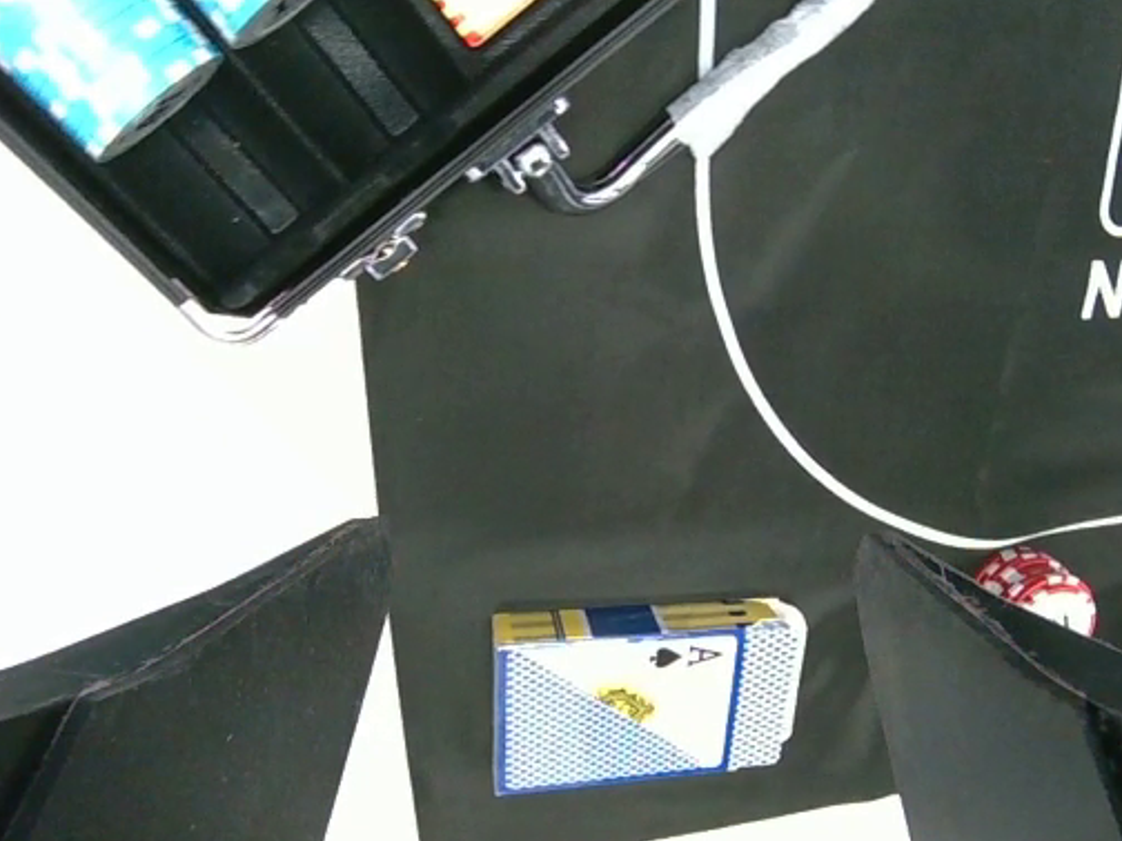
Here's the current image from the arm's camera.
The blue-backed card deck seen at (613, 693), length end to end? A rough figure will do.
Based on the photo, the length of the blue-backed card deck seen at (613, 693) is estimated at 114 millimetres.

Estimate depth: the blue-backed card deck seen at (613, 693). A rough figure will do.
In this image, the depth of the blue-backed card deck seen at (613, 693) is roughly 317 millimetres.

